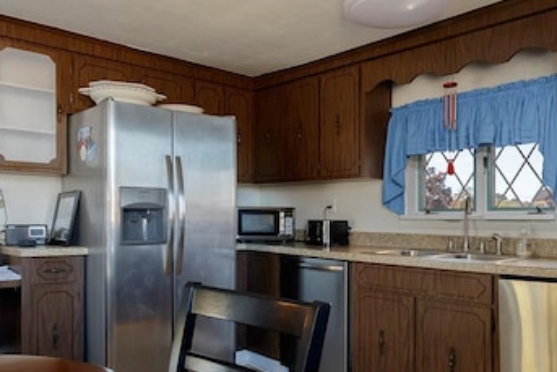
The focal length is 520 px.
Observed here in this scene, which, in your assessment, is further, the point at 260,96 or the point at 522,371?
the point at 260,96

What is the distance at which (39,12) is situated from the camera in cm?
330

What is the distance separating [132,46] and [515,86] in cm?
257

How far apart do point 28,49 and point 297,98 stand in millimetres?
1878

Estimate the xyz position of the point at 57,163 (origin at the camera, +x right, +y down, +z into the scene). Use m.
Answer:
(-1.43, -0.13, 3.54)

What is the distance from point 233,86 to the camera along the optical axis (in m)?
4.52

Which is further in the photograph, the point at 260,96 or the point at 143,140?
the point at 260,96

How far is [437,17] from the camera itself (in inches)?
117

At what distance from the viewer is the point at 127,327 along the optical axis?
10.4 feet

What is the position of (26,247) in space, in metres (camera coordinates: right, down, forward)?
(-1.52, 0.39, 3.25)

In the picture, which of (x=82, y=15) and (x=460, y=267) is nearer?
(x=460, y=267)

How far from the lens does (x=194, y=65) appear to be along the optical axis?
424cm

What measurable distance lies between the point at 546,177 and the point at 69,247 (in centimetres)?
282

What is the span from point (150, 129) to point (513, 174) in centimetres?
226

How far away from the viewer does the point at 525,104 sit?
2933mm

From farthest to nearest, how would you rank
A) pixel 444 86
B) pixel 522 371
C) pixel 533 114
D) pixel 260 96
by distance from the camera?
pixel 260 96 → pixel 444 86 → pixel 533 114 → pixel 522 371

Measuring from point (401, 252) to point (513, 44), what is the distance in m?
1.36

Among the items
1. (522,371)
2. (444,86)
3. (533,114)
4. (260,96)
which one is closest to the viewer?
(522,371)

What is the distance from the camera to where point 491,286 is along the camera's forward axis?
243 centimetres

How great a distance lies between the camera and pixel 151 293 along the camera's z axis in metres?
3.27

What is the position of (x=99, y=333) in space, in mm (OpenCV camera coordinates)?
(-1062, 891, 3123)

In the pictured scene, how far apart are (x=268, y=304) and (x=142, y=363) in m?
2.43

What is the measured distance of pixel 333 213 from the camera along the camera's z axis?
4209mm
